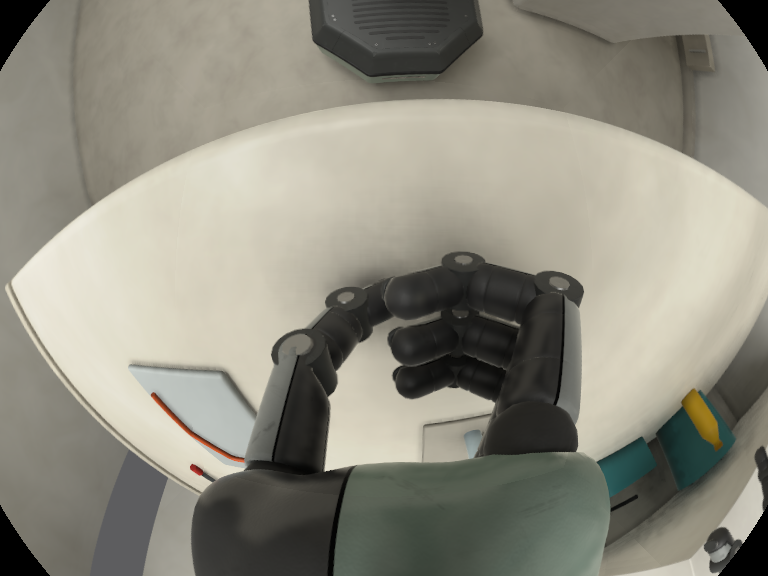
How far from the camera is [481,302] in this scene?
0.272 ft

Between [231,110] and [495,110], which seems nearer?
[495,110]

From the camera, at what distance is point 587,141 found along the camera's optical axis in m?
0.10

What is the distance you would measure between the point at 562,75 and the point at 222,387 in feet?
4.67

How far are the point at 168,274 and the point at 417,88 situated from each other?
1001 mm

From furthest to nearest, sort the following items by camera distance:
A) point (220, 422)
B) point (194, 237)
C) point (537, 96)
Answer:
point (537, 96), point (220, 422), point (194, 237)

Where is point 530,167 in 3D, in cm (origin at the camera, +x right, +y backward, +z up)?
(7.1, -10.6, 5.8)

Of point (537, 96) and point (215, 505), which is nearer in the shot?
point (215, 505)

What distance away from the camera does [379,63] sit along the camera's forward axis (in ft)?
1.86

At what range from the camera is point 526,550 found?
0.02 metres

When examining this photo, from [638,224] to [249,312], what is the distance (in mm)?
263

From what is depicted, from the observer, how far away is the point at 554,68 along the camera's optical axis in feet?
2.22

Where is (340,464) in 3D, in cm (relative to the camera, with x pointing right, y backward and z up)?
(-5.3, -27.0, -21.4)

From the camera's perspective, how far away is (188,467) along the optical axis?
0.35 metres

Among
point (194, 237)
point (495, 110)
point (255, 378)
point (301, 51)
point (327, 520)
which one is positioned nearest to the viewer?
point (327, 520)

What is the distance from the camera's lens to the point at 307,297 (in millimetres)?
141

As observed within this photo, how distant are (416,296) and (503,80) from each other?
113.9cm

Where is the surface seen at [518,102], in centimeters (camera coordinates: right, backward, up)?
(53.7, -78.4, 74.0)

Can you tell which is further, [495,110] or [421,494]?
[495,110]

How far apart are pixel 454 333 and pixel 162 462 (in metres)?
0.74

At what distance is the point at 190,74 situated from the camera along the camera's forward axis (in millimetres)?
636

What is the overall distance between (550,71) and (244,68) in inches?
48.59

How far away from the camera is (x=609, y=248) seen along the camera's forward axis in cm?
12.9
